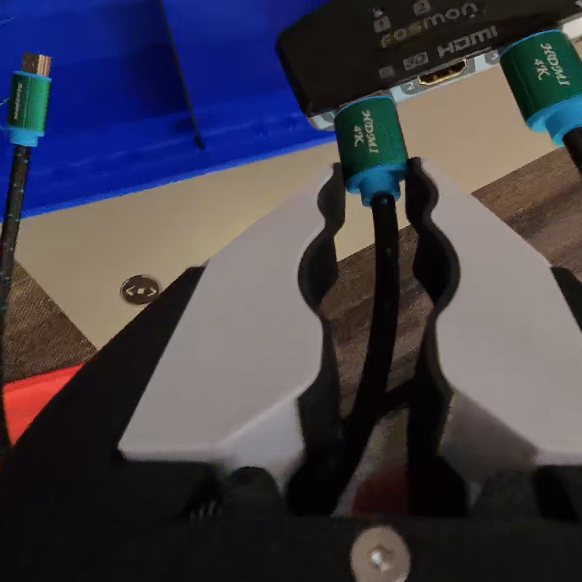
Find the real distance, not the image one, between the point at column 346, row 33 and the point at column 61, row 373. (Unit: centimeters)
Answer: 135.8 centimeters
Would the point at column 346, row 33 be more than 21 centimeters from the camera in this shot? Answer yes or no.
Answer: no
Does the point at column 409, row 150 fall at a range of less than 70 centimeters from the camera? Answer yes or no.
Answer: yes
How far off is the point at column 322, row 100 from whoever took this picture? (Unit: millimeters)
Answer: 150 millimeters from the camera.
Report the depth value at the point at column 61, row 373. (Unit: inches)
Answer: Depth: 53.8 inches.
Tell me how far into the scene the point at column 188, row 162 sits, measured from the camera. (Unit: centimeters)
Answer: Close to 37.7 centimeters.
